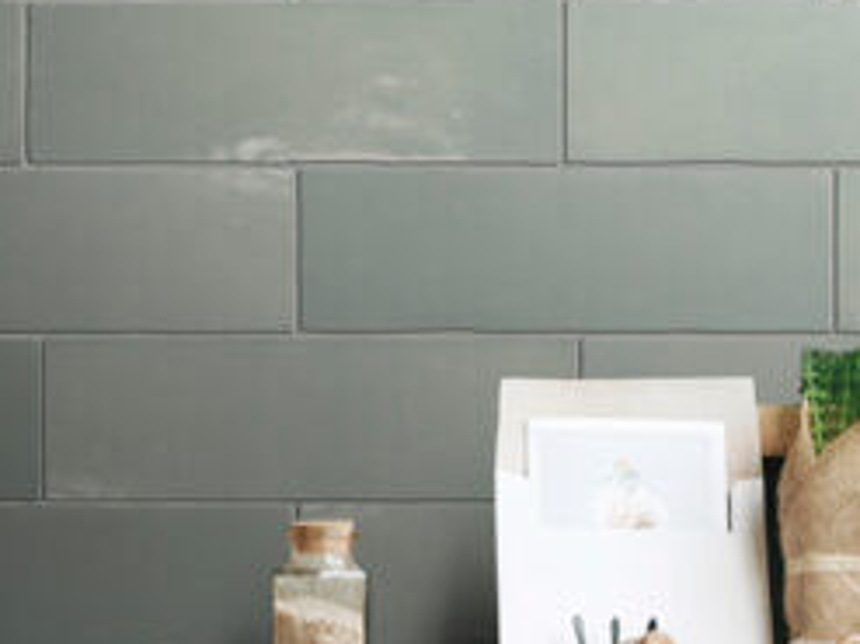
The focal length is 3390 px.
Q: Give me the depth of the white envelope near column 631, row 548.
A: about 1.73 m
